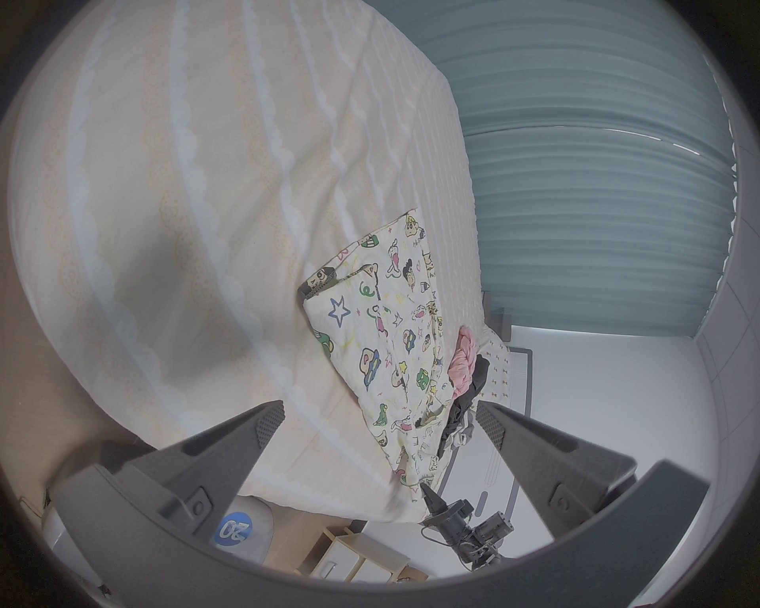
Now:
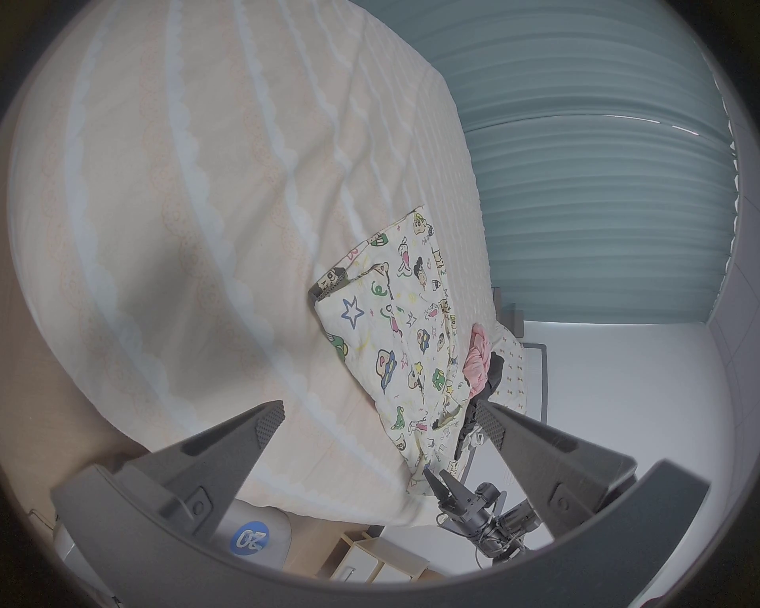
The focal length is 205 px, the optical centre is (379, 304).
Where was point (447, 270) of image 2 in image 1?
[437, 273]
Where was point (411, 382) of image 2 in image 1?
[395, 381]
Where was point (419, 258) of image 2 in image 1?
[409, 260]
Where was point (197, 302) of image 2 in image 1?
[191, 296]
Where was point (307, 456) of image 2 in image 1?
[290, 447]
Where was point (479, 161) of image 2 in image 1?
[476, 166]
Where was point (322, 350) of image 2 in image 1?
[308, 346]
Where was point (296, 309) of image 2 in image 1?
[285, 305]
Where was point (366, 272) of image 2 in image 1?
[355, 272]
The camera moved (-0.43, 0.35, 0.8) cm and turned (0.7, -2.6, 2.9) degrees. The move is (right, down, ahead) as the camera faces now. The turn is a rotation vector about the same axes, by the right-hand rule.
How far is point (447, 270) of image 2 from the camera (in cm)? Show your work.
In image 1: (437, 273)
Lens distortion: small
Corrected for the turn = (437, 273) rotated by (-0.7, 2.6, -2.9) degrees = (445, 272)
Shift in x = 445 - 447 = -2 px, too small to triangulate
Depth ≈ 50.3 cm
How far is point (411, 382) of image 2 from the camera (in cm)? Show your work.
In image 1: (395, 381)
Lens distortion: small
Corrected for the turn = (395, 381) rotated by (-0.7, 2.6, -2.9) degrees = (408, 383)
Shift in x = 408 - 411 = -3 px, too small to triangulate
Depth ≈ 27.6 cm
